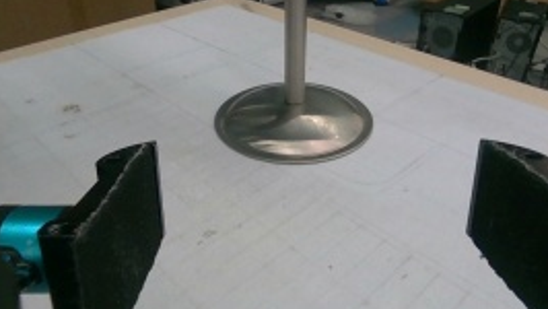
Compared with the surface at (188, 227), is the surface at (503, 17) farther from the camera? (yes/no)
=> yes
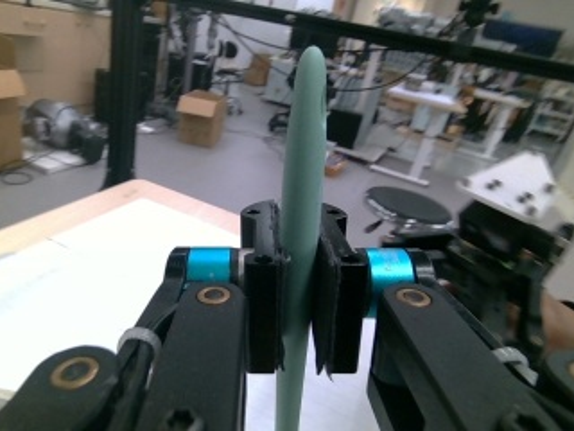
Compared with the surface at (171, 97), is the surface at (422, 42) farther from the camera? (yes/no)
=> no
